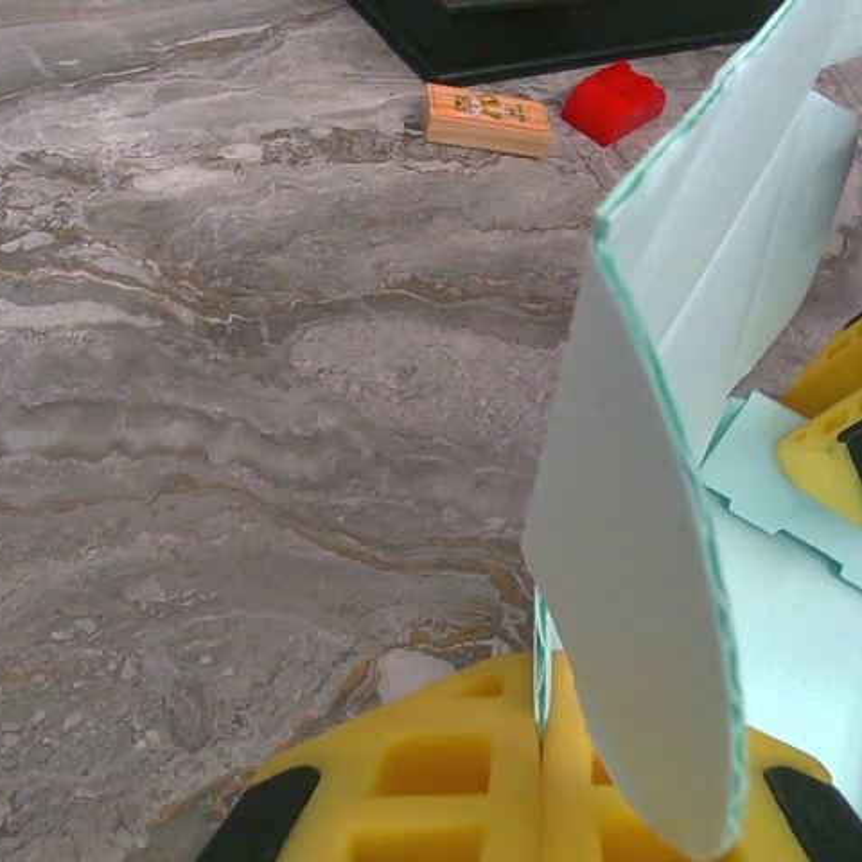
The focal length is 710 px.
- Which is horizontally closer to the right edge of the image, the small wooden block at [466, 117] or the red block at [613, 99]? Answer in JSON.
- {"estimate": "the red block"}
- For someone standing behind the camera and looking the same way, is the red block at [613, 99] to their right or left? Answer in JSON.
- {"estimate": "right"}
